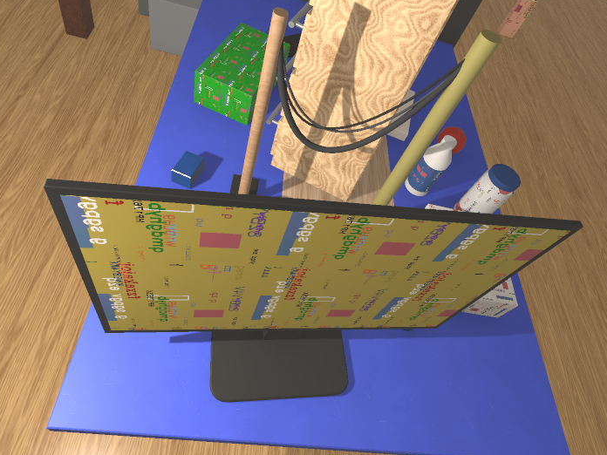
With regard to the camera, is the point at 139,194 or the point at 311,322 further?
the point at 311,322

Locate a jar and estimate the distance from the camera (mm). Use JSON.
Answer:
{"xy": [490, 190], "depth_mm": 840}

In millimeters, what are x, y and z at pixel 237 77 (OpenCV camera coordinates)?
(-143, -328, 897)

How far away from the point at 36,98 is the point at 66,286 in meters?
0.96

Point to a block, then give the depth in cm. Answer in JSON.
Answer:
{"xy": [187, 169], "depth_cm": 78.6}

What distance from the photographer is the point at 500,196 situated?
839 mm

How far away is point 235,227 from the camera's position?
0.37m

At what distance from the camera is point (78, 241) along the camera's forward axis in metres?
0.36

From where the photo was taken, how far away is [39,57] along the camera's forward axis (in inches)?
79.08

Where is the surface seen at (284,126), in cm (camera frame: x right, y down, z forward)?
(-3.6, -19.7, 80.0)

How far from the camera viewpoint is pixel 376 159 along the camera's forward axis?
0.99m

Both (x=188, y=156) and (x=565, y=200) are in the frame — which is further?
(x=565, y=200)

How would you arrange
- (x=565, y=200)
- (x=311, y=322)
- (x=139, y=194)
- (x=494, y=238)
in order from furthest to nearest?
(x=565, y=200) → (x=311, y=322) → (x=494, y=238) → (x=139, y=194)

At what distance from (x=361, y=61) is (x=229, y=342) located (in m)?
0.49

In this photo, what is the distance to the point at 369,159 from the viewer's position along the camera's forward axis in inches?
30.95

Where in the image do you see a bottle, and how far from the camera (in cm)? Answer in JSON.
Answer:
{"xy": [431, 166], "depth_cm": 88.0}

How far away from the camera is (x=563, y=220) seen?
16.66 inches

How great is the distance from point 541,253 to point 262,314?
35.0 centimetres

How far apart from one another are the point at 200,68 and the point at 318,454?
1.21m

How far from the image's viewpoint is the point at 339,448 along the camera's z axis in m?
0.61

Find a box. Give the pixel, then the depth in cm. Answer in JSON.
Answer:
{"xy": [234, 74], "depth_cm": 89.9}
